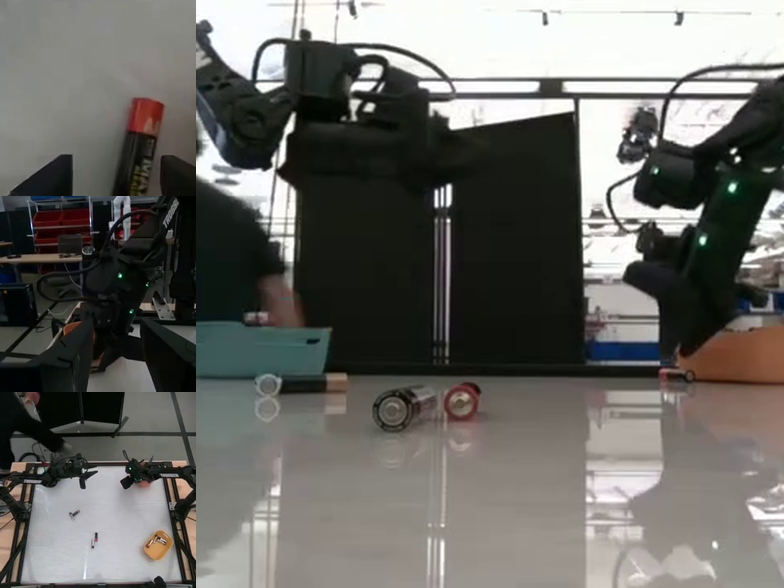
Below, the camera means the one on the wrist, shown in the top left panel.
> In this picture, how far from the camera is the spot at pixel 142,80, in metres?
The range from the camera to the spot at pixel 142,80 is 0.148 metres.
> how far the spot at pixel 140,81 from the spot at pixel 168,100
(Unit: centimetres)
A straight line from the spot at pixel 140,81 to the spot at pixel 168,100 would be 1.6 centimetres long.
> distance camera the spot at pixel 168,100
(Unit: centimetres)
The range from the camera to the spot at pixel 168,100 is 14.6 centimetres.
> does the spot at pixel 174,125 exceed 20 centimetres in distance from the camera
no
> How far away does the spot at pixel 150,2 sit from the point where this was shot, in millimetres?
The depth of the spot at pixel 150,2 is 156 millimetres.
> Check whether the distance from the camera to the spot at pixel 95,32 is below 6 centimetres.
no
